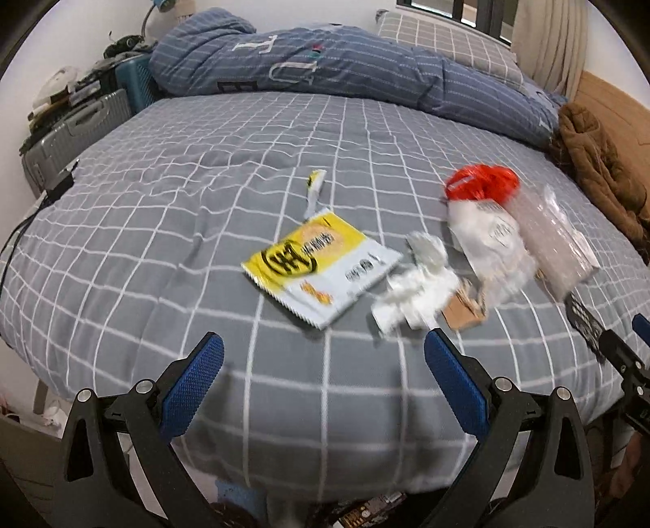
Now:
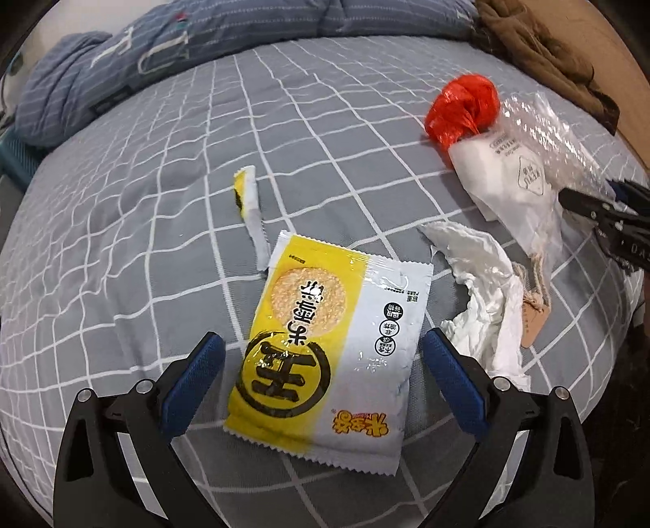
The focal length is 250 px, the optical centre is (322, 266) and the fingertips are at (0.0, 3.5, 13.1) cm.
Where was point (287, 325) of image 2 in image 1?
[304, 243]
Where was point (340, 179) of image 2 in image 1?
[373, 200]
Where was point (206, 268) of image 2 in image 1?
[275, 207]
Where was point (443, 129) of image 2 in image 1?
[457, 194]
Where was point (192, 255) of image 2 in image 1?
[269, 198]
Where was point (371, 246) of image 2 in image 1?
[372, 236]
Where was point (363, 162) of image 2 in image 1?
[392, 197]
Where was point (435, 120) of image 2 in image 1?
[453, 186]
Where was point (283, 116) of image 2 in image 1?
[358, 155]
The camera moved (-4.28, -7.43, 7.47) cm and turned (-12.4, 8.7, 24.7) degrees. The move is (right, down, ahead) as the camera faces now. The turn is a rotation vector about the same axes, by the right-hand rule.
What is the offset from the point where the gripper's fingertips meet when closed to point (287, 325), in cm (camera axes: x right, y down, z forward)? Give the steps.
Match in image 1: (304, 243)
Lens distortion: small
Corrected for the turn = (304, 243) rotated by (12.4, -8.7, -24.7) degrees = (244, 206)
Disparity in y = 206 - 325 = -119 px
Pixels from centre = 206 - 266 = -60 px
Depth = (focal length * move down - pixels from centre * move ahead) / disparity = (250 * (-7.43) - (-60) * 7.47) / (-119) = (-1857.5 - (-448.2)) / (-119) = -1409.3 / (-119) = 11.8 cm
Right of the camera = (x - centre x) * depth / focal length = (287 - 322) * 11.8 / 250 = -1.7 cm
Down from the camera = (y - centre y) * depth / focal length = (325 - 266) * 11.8 / 250 = 2.8 cm
Offset = (right, down, depth) - fingertips = (-1.7, 2.8, 11.8) - (0.0, 3.5, 13.1) = (-1.7, -0.7, -1.3) cm
Between the fingers? yes
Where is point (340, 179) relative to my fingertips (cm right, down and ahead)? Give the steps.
Match in image 1: (373, 200)
Lens distortion: small
Corrected for the turn = (373, 200) rotated by (12.4, -8.7, -24.7) degrees = (291, 131)
Disparity in x = 291 - 340 = -49 px
Pixels from centre = 291 - 322 = -31 px
Depth = (focal length * move right - pixels from centre * move ahead) / disparity = (250 * (-4.28) - (-31) * 7.47) / (-49) = (-1070 - (-231.57)) / (-49) = -838.43 / (-49) = 17.1 cm
Right of the camera: about 1.3 cm
Down from the camera: about -6.3 cm
Offset = (right, down, depth) - fingertips = (1.3, -6.3, 17.1) - (0.0, 3.5, 13.1) = (1.3, -9.8, 4.0) cm
Between the fingers? no
